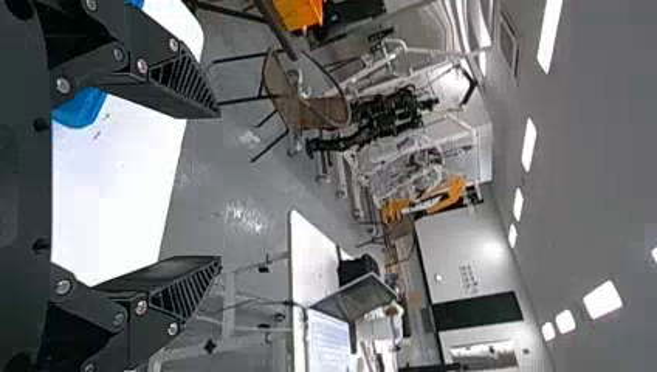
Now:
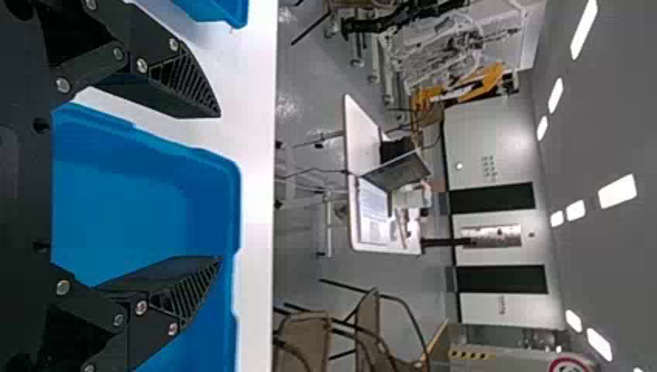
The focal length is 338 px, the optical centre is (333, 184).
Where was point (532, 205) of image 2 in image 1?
[519, 317]
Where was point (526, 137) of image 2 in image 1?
[499, 245]
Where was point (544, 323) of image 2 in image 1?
out of view
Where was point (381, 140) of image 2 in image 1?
[340, 259]
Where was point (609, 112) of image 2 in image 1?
[571, 218]
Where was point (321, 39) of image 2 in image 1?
[284, 157]
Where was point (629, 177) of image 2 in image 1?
[609, 284]
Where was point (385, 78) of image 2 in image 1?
[353, 193]
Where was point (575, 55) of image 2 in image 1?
[527, 167]
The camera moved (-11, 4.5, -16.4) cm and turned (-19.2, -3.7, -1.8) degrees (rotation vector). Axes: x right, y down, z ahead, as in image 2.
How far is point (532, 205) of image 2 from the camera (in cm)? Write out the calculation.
In image 1: (519, 317)
Lens distortion: small
Without the rotation = (519, 317) rotated by (19.2, 3.7, 1.8) degrees = (531, 206)
Disparity in x = 531 - 532 = -1 px, too small to triangulate
Depth: about 891.6 cm
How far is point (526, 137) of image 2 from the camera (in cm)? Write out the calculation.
In image 1: (499, 245)
Lens distortion: small
Without the rotation = (499, 245) rotated by (19.2, 3.7, 1.8) degrees = (526, 136)
Disparity in y = 136 - 137 = -1 px, too small to triangulate
Depth: about 880.2 cm
